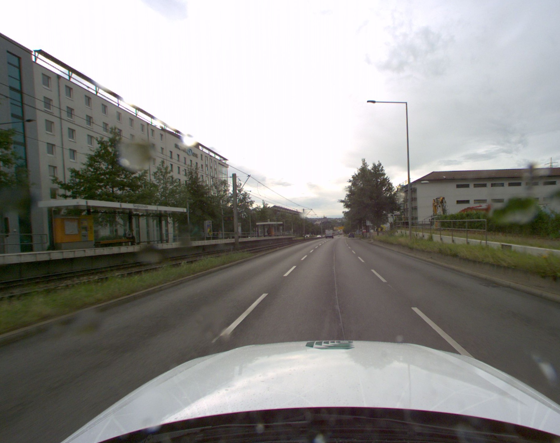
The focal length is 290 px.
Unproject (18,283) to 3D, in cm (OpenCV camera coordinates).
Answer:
(-1012, 245, 1319)

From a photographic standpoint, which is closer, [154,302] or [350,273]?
[154,302]

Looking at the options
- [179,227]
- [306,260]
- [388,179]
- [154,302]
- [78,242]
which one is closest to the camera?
[154,302]

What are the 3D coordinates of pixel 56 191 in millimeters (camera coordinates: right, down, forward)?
(-26908, -3581, 40820)

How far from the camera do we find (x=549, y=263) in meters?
6.35

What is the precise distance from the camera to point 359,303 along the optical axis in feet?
20.0

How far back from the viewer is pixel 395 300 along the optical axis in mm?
6233

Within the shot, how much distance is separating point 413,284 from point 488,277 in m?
2.52

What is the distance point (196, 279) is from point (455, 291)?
818 centimetres

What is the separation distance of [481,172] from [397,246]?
50.9 meters

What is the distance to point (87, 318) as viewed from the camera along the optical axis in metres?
6.12

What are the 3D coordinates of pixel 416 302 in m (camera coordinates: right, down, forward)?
(3.05, 1.77, 5.97)

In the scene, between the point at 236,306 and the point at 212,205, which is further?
the point at 212,205

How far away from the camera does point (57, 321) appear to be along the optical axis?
5652 millimetres

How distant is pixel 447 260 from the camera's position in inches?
484

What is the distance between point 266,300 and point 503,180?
6677 cm

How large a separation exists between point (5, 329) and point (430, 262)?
1413cm

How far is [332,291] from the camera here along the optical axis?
7.44 metres

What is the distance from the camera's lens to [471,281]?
324 inches

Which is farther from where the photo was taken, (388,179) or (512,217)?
(388,179)

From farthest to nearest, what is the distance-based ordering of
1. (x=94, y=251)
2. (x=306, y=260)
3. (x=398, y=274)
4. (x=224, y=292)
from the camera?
1. (x=94, y=251)
2. (x=306, y=260)
3. (x=398, y=274)
4. (x=224, y=292)

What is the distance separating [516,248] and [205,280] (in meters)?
11.6

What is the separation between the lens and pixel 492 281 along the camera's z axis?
777 cm
